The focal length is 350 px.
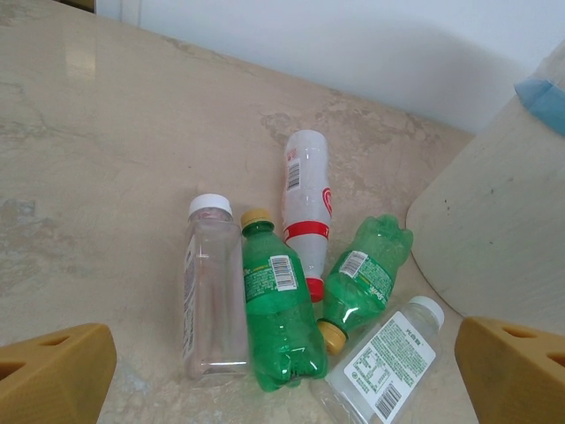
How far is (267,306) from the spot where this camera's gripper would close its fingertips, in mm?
188

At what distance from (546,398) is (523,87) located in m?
0.37

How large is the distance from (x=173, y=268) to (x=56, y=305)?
3.71 inches

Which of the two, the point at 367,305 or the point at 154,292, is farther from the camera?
the point at 367,305

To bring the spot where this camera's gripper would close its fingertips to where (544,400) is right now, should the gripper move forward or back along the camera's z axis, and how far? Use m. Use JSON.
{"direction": "back", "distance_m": 0.031}

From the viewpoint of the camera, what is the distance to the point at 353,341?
0.32m

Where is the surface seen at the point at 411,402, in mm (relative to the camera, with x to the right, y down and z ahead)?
(129, 186, 330)

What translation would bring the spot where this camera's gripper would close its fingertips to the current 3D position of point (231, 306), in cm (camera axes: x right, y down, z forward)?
(-3.5, 3.6, 15.9)

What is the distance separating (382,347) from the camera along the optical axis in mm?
305

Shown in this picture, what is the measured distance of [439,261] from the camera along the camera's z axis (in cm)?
41.0

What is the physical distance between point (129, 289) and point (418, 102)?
63.5cm

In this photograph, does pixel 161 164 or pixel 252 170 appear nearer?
pixel 161 164

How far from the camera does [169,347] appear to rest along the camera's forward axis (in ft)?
0.91

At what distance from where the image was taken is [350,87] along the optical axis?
655 millimetres

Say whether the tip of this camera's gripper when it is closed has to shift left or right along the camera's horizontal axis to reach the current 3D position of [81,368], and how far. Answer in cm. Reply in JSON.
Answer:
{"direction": "left", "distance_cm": 4.8}

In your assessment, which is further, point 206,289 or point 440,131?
point 440,131

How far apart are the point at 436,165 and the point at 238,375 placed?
52.3 cm

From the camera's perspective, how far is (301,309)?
280 millimetres

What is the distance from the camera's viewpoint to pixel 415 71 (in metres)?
0.63

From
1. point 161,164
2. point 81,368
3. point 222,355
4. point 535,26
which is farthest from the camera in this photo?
point 535,26

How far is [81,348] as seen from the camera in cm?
8.1

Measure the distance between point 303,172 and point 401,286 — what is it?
0.594ft

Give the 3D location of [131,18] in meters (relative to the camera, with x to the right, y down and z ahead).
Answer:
(-0.229, -0.299, 0.531)

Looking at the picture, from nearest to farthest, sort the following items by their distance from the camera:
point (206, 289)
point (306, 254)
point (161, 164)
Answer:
point (206, 289) < point (306, 254) < point (161, 164)

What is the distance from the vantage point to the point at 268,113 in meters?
0.52

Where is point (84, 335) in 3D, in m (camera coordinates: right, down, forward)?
(-0.047, 0.031, 0.083)

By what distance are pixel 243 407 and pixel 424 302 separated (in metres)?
0.21
